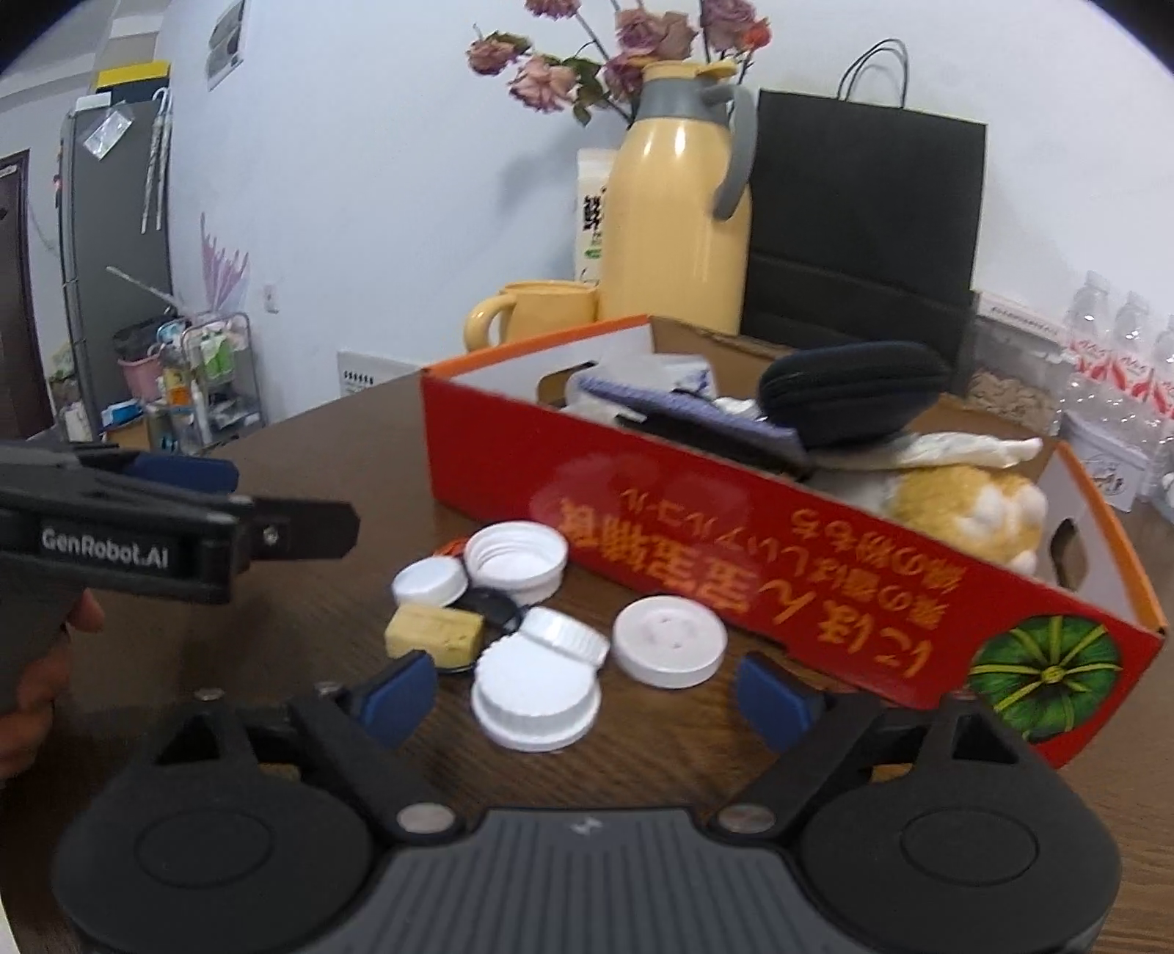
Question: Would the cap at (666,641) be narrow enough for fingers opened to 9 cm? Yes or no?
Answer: yes

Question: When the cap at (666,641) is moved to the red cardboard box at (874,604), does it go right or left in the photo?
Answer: right

